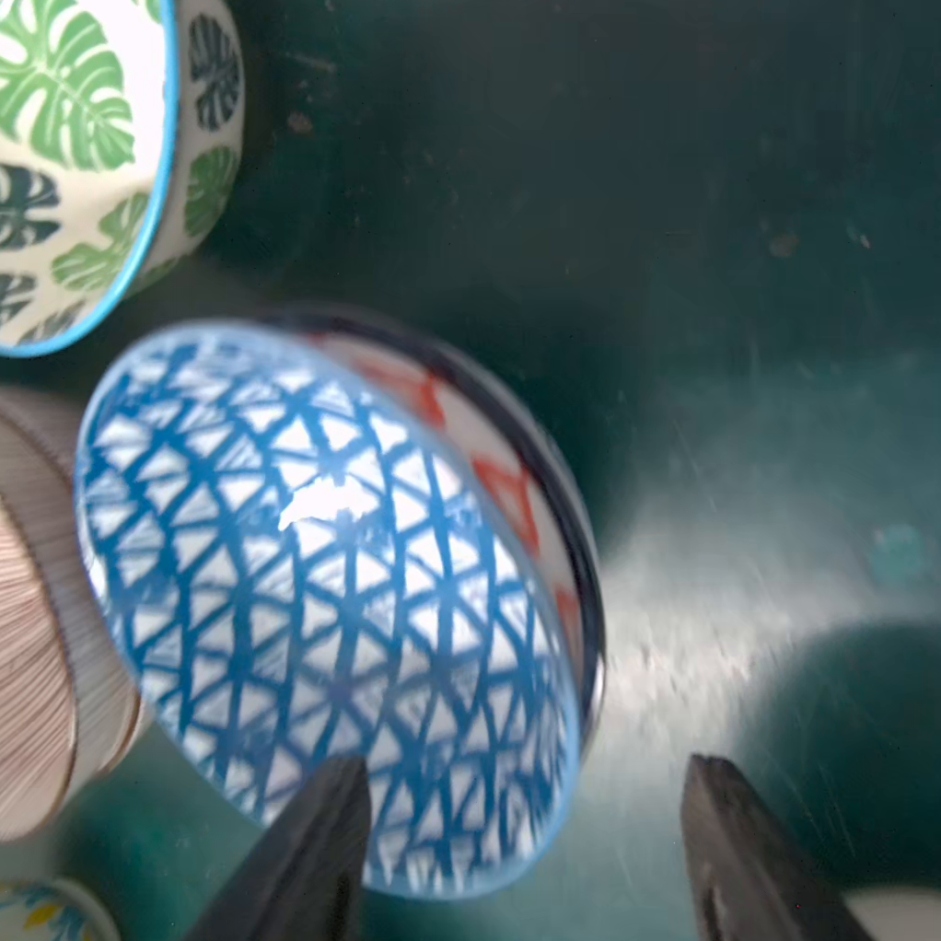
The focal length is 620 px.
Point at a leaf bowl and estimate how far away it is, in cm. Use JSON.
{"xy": [22, 86], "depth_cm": 17.7}
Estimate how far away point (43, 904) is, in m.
0.285
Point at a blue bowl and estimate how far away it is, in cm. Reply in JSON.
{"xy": [329, 611], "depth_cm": 15.9}
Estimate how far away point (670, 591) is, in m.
0.169
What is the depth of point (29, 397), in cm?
15.9
